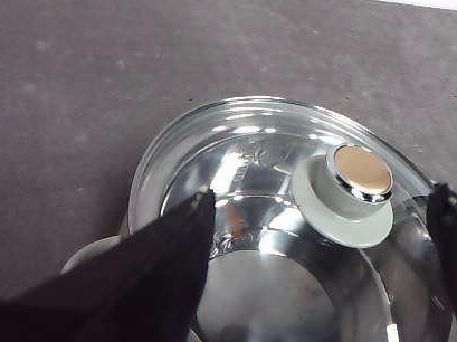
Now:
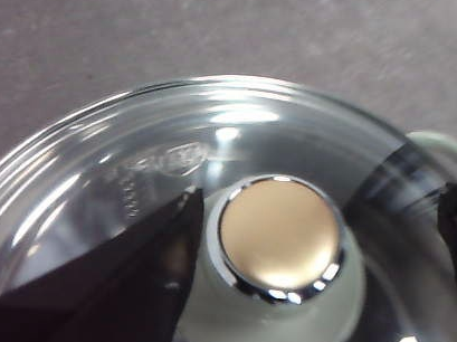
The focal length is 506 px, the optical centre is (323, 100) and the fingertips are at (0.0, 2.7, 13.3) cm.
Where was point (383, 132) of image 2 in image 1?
[409, 171]
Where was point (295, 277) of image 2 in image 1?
[368, 190]
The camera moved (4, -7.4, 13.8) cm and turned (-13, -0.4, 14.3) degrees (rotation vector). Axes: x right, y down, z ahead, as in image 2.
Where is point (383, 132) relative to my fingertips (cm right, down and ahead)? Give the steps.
Same point in image 1: (409, 171)
Lens distortion: small
Corrected for the turn = (409, 171) rotated by (13, 0.4, -14.3) degrees = (413, 33)
Disparity in y = 33 − 132 = -99 px
Pixels from centre = 33 − 100 = -67 px
Depth = (focal length × move down − pixels from centre × move ahead) ÷ disparity = (506 × (-7.4) − (-67) × 13.8) ÷ (-99) = (-3744.4 − (-924.6)) ÷ (-99) = -2819.8 ÷ (-99) = 28.5 cm
Right of the camera = (x − centre x) × depth ÷ focal length = (383 − 323) × 28.5 ÷ 506 = 3.4 cm
Down from the camera = (y − centre y) × depth ÷ focal length = (132 − 100) × 28.5 ÷ 506 = 1.8 cm
Offset = (right, down, depth) − fingertips = (3.4, 1.8, 28.5) − (0.0, 2.7, 13.3) = (3.4, -0.9, 15.2) cm
Between the fingers? no
